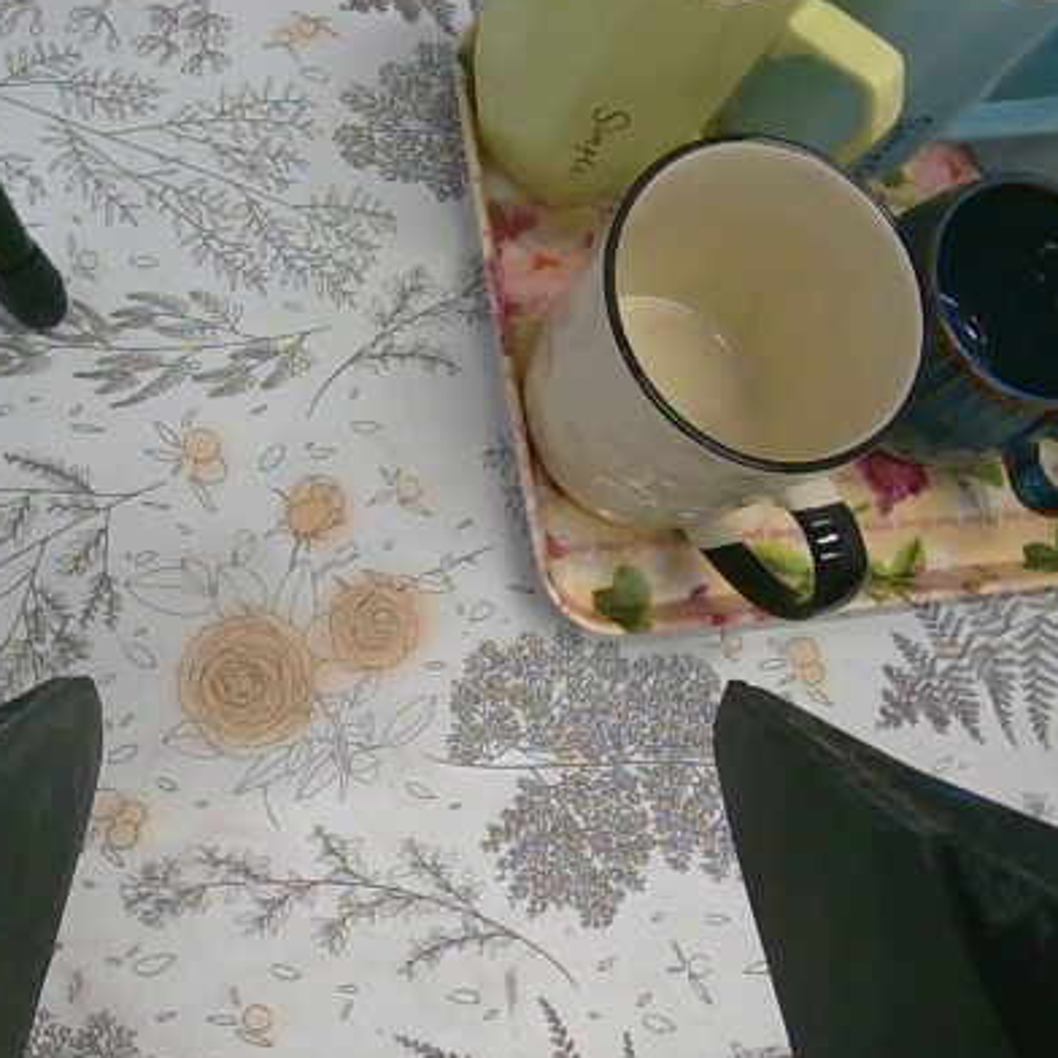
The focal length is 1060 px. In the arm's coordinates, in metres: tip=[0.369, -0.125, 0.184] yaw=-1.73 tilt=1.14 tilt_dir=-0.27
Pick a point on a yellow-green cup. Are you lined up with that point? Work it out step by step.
Yellow-green cup: at (622, 31)
Spot straight below the gripper: (284, 782)
Offset right in the picture ~ 0.065 m
Offset up in the picture ~ 0.176 m
Picture right, in the arm's axes = (cos(yaw), sin(yaw)) = (cos(-1.73), sin(-1.73)) = (-0.159, -0.987)
Picture up, in the arm's axes = (-sin(yaw), cos(yaw)) = (0.987, -0.159)
Move = offset right * picture right + offset up * picture up = 0.065 * (-0.159, -0.987) + 0.176 * (0.987, -0.159) = (0.163, -0.092) m
New position = tip + move = (0.369, -0.125) + (0.163, -0.092) = (0.532, -0.217) m
Distance to move = sqrt(0.163**2 + (-0.092)**2) = 0.187 m
Lined up (within 0.02 m)? 0.187 >= 0.02, so no
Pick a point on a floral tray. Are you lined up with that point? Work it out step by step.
Floral tray: at (945, 533)
Spot straight below the gripper: (284, 782)
Offset right in the picture ~ 0.222 m
Offset up in the picture ~ 0.087 m
Picture right, in the arm's axes = (cos(yaw), sin(yaw)) = (cos(-1.73), sin(-1.73)) = (-0.159, -0.987)
Picture up, in the arm's axes = (-sin(yaw), cos(yaw)) = (0.987, -0.159)
Move = offset right * picture right + offset up * picture up = 0.222 * (-0.159, -0.987) + 0.087 * (0.987, -0.159) = (0.051, -0.233) m
New position = tip + move = (0.369, -0.125) + (0.051, -0.233) = (0.420, -0.358) m
Distance to move = sqrt(0.051**2 + (-0.233)**2) = 0.239 m
Lined up (within 0.02 m)? 0.239 >= 0.02, so no
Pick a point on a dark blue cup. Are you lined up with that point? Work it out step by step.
Dark blue cup: at (1029, 282)
Spot straight below the gripper: (284, 782)
Offset right in the picture ~ 0.222 m
Offset up in the picture ~ 0.155 m
Picture right, in the arm's axes = (cos(yaw), sin(yaw)) = (cos(-1.73), sin(-1.73)) = (-0.159, -0.987)
Picture up, in the arm's axes = (-sin(yaw), cos(yaw)) = (0.987, -0.159)
Move = offset right * picture right + offset up * picture up = 0.222 * (-0.159, -0.987) + 0.155 * (0.987, -0.159) = (0.118, -0.244) m
New position = tip + move = (0.369, -0.125) + (0.118, -0.244) = (0.487, -0.369) m
Distance to move = sqrt(0.118**2 + (-0.244)**2) = 0.271 m
Lined up (within 0.02 m)? 0.271 >= 0.02, so no
